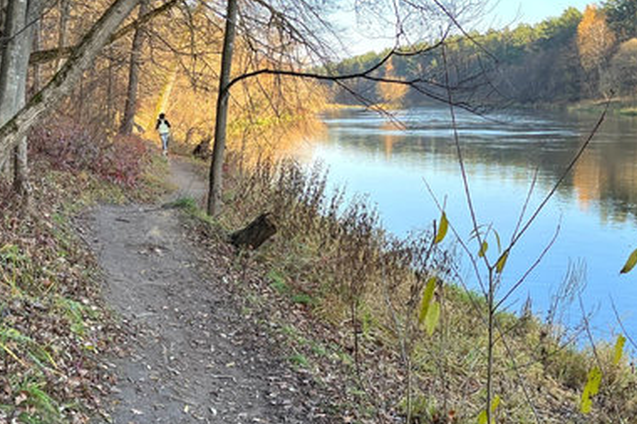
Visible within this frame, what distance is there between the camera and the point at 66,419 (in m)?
4.86

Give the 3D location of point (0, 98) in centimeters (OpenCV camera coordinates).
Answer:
(-311, -111, 704)

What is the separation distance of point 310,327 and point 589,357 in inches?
162

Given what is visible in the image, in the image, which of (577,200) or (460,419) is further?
(577,200)

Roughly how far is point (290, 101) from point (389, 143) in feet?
71.2

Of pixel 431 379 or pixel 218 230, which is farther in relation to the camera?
pixel 218 230

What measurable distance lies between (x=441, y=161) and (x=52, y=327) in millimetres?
22998

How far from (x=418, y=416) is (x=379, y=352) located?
1898 mm

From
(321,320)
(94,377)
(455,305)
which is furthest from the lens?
(455,305)

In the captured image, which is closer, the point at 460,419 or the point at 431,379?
the point at 460,419

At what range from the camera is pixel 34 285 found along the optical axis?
6.54 meters

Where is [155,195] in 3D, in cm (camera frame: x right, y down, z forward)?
(-363, -36, 1588)

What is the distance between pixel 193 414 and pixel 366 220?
24.2ft

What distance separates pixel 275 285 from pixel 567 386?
159 inches

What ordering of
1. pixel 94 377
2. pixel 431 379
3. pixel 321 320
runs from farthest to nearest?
pixel 321 320 > pixel 431 379 > pixel 94 377

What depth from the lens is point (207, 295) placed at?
8603 mm

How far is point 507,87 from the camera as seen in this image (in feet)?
23.4

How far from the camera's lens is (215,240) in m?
11.1

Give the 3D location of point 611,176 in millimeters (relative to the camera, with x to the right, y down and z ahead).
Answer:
(9351, -1106, 23065)

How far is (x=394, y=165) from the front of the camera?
88.6 feet

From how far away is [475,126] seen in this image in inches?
1694

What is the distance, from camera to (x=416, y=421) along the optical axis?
20.0 feet

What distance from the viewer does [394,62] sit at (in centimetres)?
805
